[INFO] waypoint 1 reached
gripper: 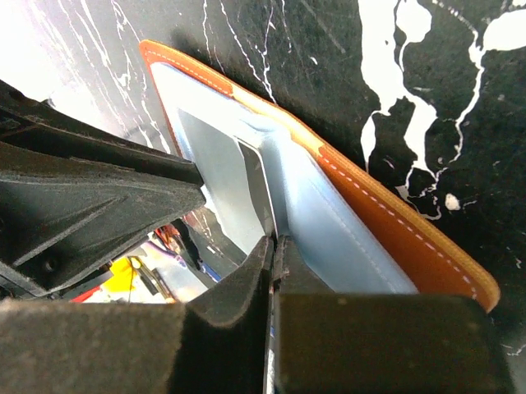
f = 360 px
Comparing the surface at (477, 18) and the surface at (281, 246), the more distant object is the surface at (281, 246).
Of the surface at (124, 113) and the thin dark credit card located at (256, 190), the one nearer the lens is the thin dark credit card located at (256, 190).
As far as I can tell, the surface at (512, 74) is 5.9 cm from the camera.
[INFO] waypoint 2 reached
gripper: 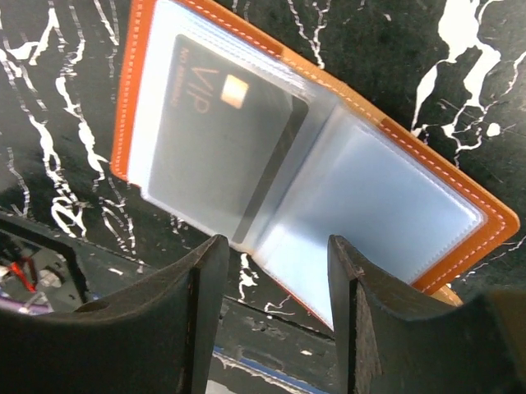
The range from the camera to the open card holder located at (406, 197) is 11.9 cm.
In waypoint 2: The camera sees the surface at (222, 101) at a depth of 13.6 cm.
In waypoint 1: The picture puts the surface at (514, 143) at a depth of 6.5 cm.
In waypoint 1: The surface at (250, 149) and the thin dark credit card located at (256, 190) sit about 2.1 cm from each other.
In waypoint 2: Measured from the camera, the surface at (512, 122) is 10.9 cm away.
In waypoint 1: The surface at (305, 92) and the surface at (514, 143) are 5.7 cm apart.
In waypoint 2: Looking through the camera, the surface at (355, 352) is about 8.3 cm away.
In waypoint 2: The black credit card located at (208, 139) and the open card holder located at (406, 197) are 8.1 cm apart.
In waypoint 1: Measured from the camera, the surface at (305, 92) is 10.5 cm away.
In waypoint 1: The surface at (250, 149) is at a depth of 11.9 cm.
